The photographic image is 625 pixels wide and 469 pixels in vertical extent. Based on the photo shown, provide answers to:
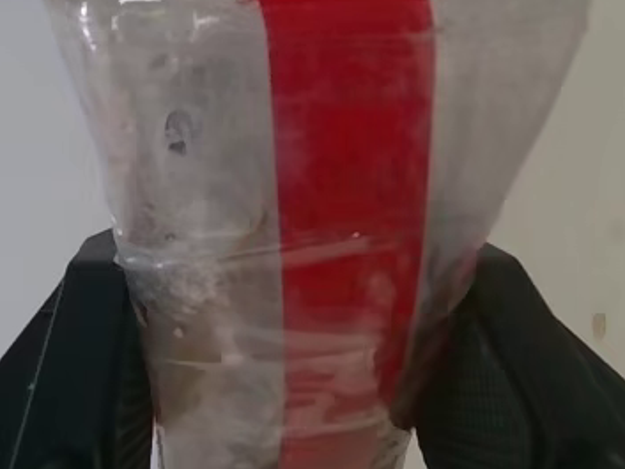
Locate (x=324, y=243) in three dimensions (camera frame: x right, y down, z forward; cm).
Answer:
(0.1, 0.1, 6.4)

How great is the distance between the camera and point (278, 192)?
61 mm

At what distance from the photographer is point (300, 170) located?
60mm

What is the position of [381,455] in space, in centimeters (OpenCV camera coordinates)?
(0.8, 2.6, 8.6)

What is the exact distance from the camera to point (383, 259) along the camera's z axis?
66 millimetres

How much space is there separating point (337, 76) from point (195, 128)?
0.013 m

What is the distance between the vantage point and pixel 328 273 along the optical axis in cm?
6.5

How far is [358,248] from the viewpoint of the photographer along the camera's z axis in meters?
0.065

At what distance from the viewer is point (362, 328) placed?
0.070 m

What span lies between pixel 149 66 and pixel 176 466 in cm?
5.2

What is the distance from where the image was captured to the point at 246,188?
0.061 metres

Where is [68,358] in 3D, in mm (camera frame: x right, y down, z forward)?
(-23, 12, 65)

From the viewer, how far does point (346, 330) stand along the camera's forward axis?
2.74 inches

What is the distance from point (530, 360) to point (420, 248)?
1.4cm

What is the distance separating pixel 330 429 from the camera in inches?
3.08

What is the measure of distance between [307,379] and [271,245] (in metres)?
0.017

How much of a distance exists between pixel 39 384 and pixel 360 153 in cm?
3.6

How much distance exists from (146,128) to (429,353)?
0.039 m
